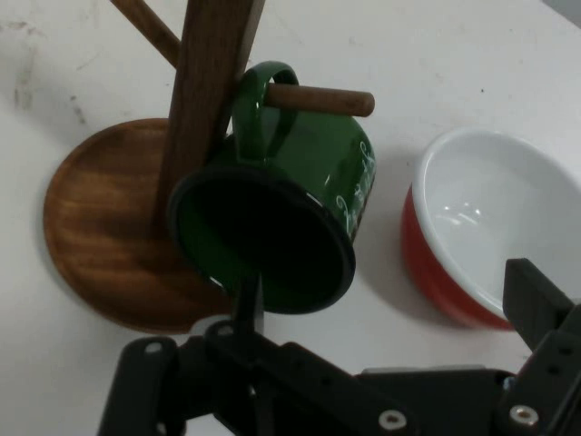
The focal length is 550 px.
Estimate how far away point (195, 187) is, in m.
0.253
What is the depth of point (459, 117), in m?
0.492
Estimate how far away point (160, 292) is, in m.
0.315
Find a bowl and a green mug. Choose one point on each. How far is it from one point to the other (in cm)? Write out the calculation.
Bowl: at (488, 202), depth ≈ 41.3 cm
Green mug: at (273, 208), depth ≈ 31.0 cm
Offset across the image ≈ 15.8 cm
Depth offset = 41.3 − 31.0 = 10.3 cm
Distance = √(offset across the image² + depth offset²) = √(15.8² + 10.3²) = 18.9 cm
